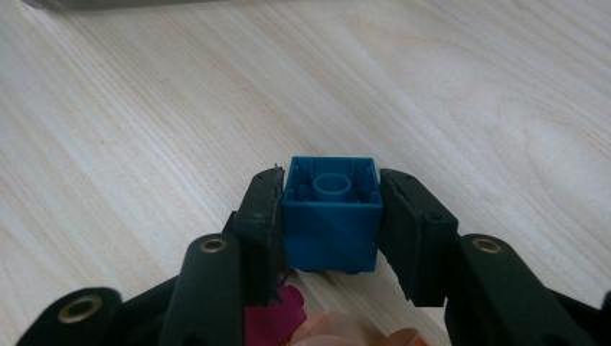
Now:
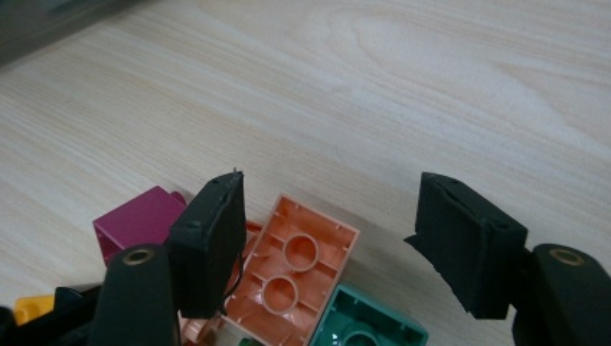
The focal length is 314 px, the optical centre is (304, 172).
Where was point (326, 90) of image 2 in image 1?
[473, 191]
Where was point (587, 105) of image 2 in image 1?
out of view
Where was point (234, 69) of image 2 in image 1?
[370, 122]
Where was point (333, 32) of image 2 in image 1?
[500, 123]
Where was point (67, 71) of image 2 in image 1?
[169, 43]
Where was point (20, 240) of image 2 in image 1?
[69, 229]
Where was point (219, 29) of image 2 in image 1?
[366, 64]
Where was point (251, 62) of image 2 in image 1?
[393, 122]
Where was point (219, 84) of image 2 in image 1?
[349, 133]
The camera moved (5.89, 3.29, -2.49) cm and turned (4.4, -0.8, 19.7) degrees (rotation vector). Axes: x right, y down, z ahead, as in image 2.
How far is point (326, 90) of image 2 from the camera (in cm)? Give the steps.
Match in image 1: (473, 191)
Lens distortion: small
Without the rotation = (473, 191) rotated by (-4.4, 0.8, -19.7) degrees = (479, 156)
Shift in x = 479 - 326 = 153 px
Pixels from centre = 479 - 304 = 175 px
Depth = (focal length * move right - pixels from centre * move ahead) / shift = (314 * 5.89 - 175 * (-2.49)) / 153 = (1849.46 - (-435.75)) / 153 = 2285.21 / 153 = 14.9 cm
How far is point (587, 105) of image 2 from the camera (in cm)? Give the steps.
Match in image 1: out of view, so can't triangulate
Depth ~ 12.7 cm
